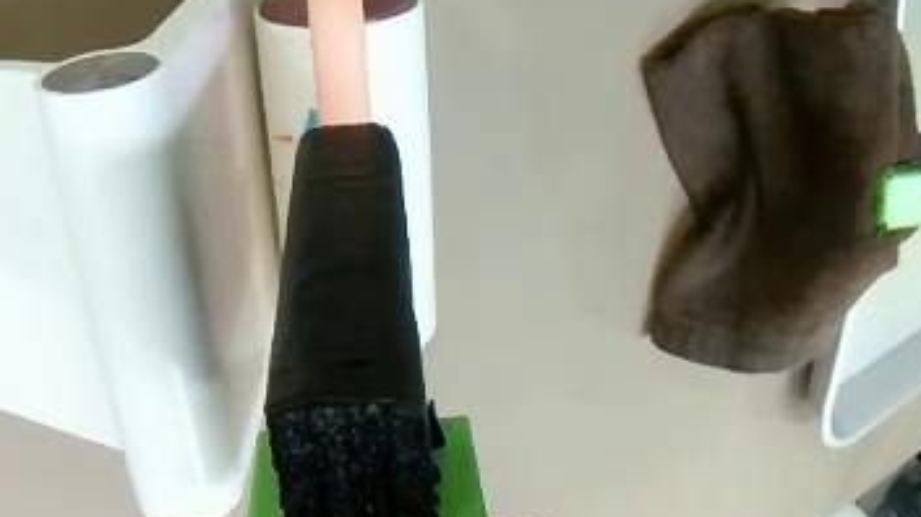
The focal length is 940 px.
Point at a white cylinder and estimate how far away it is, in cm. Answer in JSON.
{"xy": [113, 116], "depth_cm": 16.5}
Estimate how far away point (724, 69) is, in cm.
35.1
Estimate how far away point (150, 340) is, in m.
0.187
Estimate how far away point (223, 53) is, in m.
0.203
